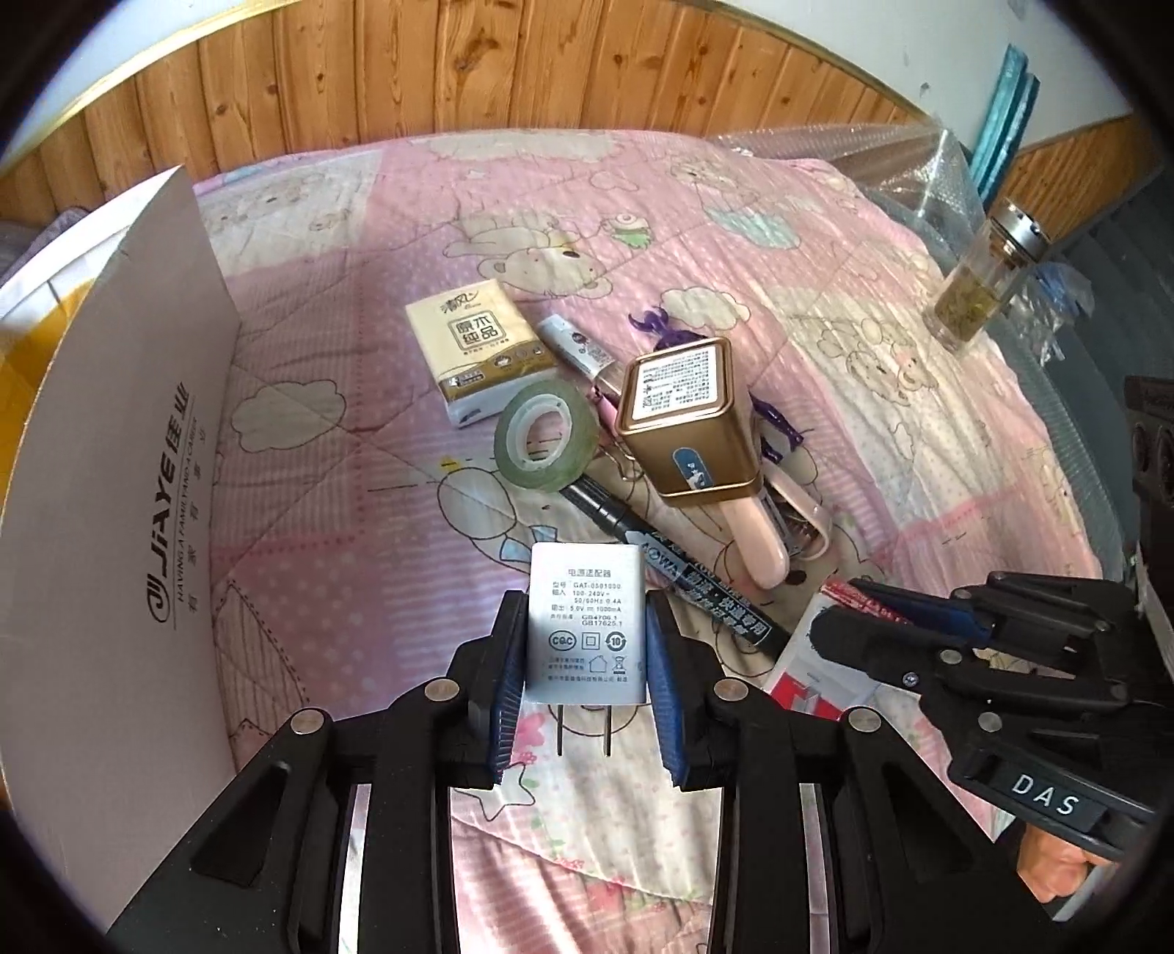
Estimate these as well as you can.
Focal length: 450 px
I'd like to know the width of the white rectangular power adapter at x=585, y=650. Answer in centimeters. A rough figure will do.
3cm

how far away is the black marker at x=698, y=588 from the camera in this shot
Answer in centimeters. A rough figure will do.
18cm

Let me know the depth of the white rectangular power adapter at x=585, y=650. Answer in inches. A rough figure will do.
4in

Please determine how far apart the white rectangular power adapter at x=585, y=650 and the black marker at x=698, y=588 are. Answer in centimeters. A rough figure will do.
8cm

